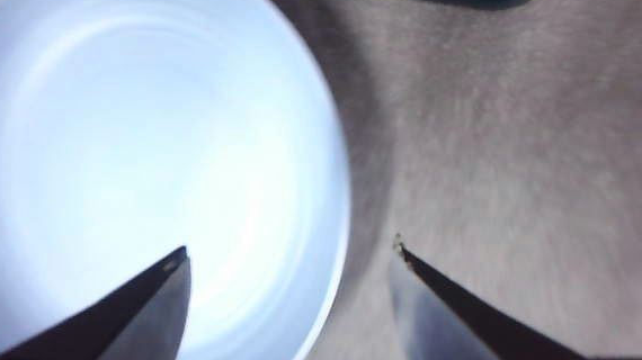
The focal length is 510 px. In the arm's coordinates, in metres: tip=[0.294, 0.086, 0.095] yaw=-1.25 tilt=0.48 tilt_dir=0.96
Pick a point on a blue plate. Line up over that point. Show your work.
Blue plate: at (58, 62)
Going straight down, the gripper lands at: (346, 243)
Offset right in the image ≈ -0.132 m
Offset up in the image ≈ 0.073 m
Image right, in the arm's axes = (cos(yaw), sin(yaw)) = (cos(-1.25), sin(-1.25)) = (0.315, -0.949)
Image up, in the arm's axes = (-sin(yaw), cos(yaw)) = (0.949, 0.315)
Move = offset right × image right + offset up × image up = -0.132 × (0.315, -0.949) + 0.073 × (0.949, 0.315) = (0.028, 0.148) m
Goal = tip + move = (0.294, 0.086) + (0.028, 0.148) = (0.322, 0.234) m
Length of the move = √(0.028² + 0.148²) = 0.151 m
Already lined up (within 0.02 m)? 0.151 ≥ 0.02, so no
